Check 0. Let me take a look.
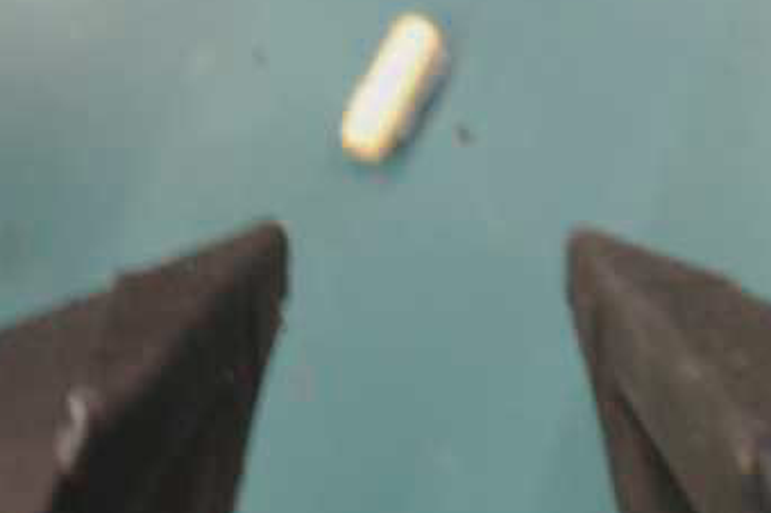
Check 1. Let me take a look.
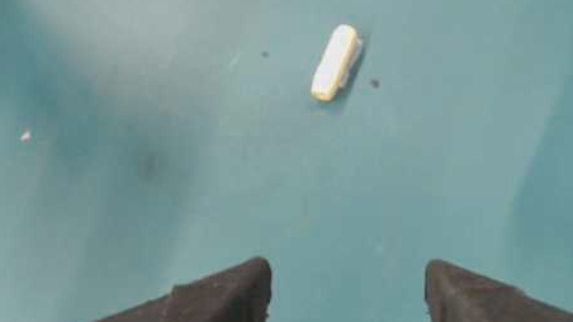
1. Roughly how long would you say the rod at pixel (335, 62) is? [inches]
Around 1.0 inches, longest side.
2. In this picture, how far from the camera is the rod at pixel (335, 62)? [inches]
I'd estimate 10.1 inches.
